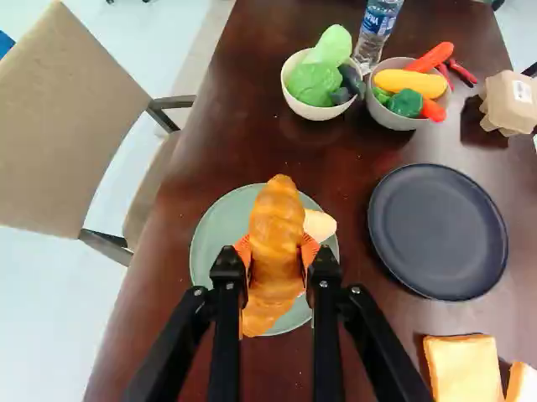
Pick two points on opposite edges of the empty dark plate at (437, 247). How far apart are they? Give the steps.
Real size: about 25.6 cm
Edges: (437, 164), (437, 299)
Size in pixels = 299 - 164 = 135 px
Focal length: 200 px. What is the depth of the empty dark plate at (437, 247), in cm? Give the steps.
Distance = focal length * real size / size in pixels = 200 * 25.6 / 135 = 37.9 cm
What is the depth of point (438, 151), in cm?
42.6
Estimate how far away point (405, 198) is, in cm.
38.6
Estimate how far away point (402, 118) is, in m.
0.378
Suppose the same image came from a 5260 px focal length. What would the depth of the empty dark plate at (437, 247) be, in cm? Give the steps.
Distance = focal length * real size / size in pixels = 5260 * 25.6 / 135 = 997.5 cm
